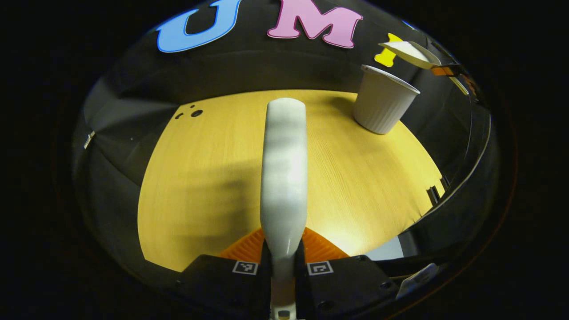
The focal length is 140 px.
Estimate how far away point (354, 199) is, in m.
0.279
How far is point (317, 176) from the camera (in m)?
0.315
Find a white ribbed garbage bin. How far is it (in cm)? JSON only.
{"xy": [383, 105], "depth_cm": 33.2}
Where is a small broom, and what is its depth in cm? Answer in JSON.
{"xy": [284, 169], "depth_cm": 10.9}
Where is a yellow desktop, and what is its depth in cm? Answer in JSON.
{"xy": [213, 178], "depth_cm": 30.0}
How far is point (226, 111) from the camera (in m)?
0.477
